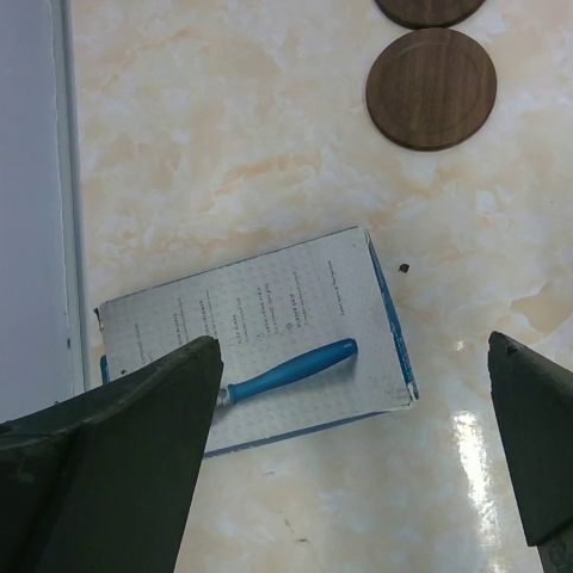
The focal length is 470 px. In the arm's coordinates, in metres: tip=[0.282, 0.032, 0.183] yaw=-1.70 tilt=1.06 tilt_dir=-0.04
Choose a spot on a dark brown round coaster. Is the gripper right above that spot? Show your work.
Dark brown round coaster: at (431, 84)
Where the gripper would land: (390, 358)
Error right in the picture ≈ 0.031 m
Error up in the picture ≈ 0.189 m
Picture right, in the arm's axes = (cos(yaw), sin(yaw)) = (cos(-1.70), sin(-1.70)) = (-0.129, -0.992)
Picture up, in the arm's axes = (-sin(yaw), cos(yaw)) = (0.992, -0.129)
Move = error right · picture right + error up · picture up = 0.031 · (-0.129, -0.992) + 0.189 · (0.992, -0.129) = (0.183, -0.055) m
Target = tip + move = (0.282, 0.032) + (0.183, -0.055) = (0.465, -0.023) m
Distance to move = √(0.183² + (-0.055)²) = 0.191 m
Lined up (within 0.02 m)? 0.191 ≥ 0.02, so no
